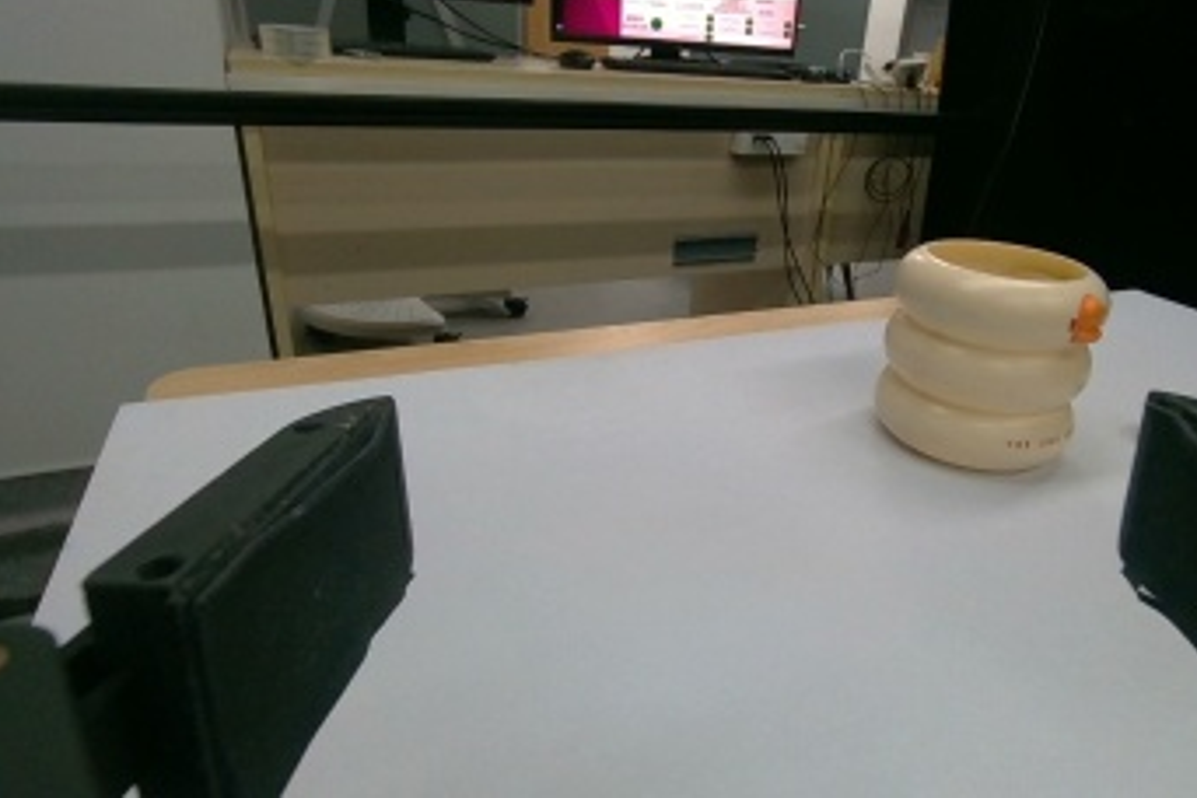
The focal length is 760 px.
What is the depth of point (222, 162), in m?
1.217
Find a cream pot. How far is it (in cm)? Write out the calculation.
Pixel: (992, 355)
Edge pixels: (888, 336), (1090, 376)
Span in the image = √((1090 - 888)² + (376 - 336)²) = 206 px
Real span ≈ 9.8 cm
Distance = focal length × real span / span in the image = 760 × 9.8 / 206 = 36.2 cm
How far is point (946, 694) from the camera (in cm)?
24.6
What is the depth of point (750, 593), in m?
0.287
